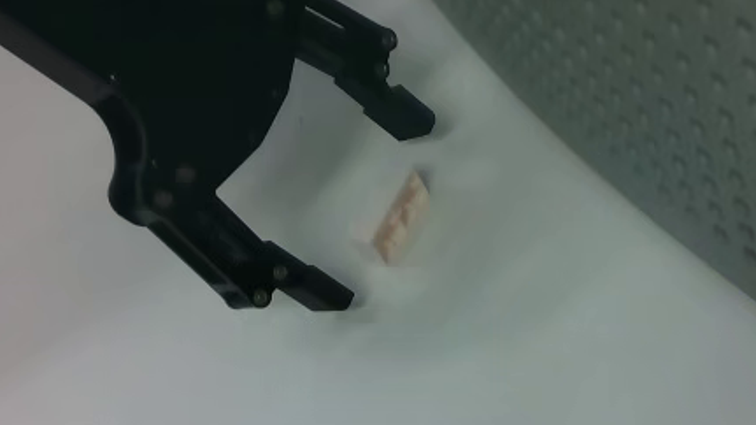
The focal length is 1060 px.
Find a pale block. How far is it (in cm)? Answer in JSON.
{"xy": [399, 216], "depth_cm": 35.1}
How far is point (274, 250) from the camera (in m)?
0.320
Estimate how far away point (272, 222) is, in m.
0.383
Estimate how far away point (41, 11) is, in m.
0.237
